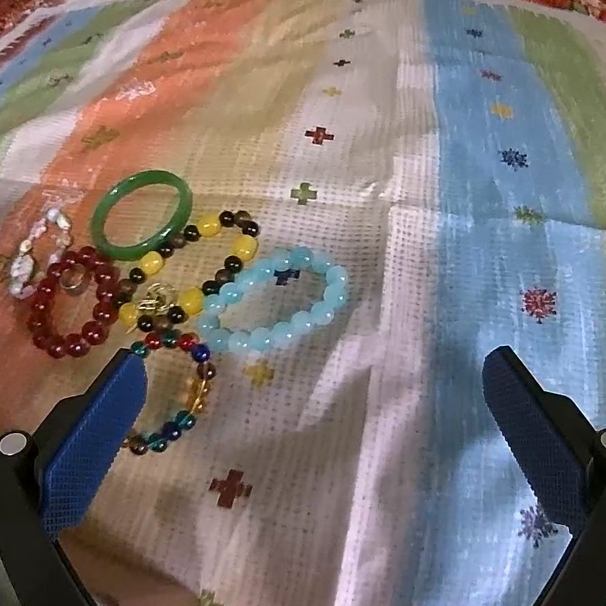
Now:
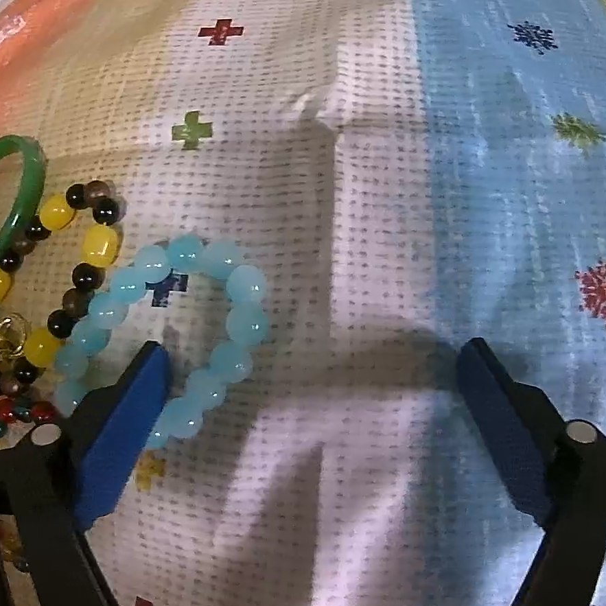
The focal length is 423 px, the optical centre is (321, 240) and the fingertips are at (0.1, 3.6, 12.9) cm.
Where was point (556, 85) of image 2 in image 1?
[522, 189]
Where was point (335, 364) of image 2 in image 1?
[381, 322]
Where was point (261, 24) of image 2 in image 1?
[345, 135]
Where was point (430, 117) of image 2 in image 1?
[442, 203]
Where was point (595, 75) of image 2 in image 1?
[549, 183]
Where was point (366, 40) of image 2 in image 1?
[410, 155]
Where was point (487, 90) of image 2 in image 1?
[477, 191]
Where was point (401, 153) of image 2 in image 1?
[424, 220]
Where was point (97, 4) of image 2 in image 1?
[219, 91]
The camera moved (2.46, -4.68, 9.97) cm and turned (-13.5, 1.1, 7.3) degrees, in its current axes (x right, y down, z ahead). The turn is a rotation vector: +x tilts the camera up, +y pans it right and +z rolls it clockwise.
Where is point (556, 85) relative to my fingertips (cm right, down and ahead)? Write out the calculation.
Match in image 1: (522, 189)
Lens distortion: too large to triangulate
Estimated depth ≈ 14.5 cm
Right of the camera ≈ 9.6 cm
Down from the camera ≈ -6.4 cm
Offset = (right, down, depth) − fingertips = (9.6, -6.4, 14.5) − (0.1, 3.6, 12.9) = (9.5, -10.0, 1.6) cm
Would closing now pinch that exact spot? no
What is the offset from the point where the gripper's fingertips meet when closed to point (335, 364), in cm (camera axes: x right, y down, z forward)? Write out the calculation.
Match in image 1: (381, 322)
Lens distortion: small
Corrected for the turn = (381, 322) rotated by (13.5, -1.1, -7.3) degrees = (375, 214)
Disparity in y = 214 − 364 = -150 px
Pixels from centre = 214 − 240 = -26 px
Depth = (focal length × move down − pixels from centre × move ahead) / disparity = (423 × (-4.68) − (-26) × 9.97) / (-150) = (-1979.64 − (-259.22)) / (-150) = -1720.42 / (-150) = 11.5 cm
Right of the camera = (x − centre x) × depth / focal length = (335 − 321) × 11.5 / 423 = 0.4 cm
Down from the camera = (y − centre y) × depth / focal length = (364 − 240) × 11.5 / 423 = 3.4 cm
Offset = (right, down, depth) − fingertips = (0.4, 3.4, 11.5) − (0.1, 3.6, 12.9) = (0.3, -0.2, -1.4) cm
Would closing now pinch that exact spot? yes
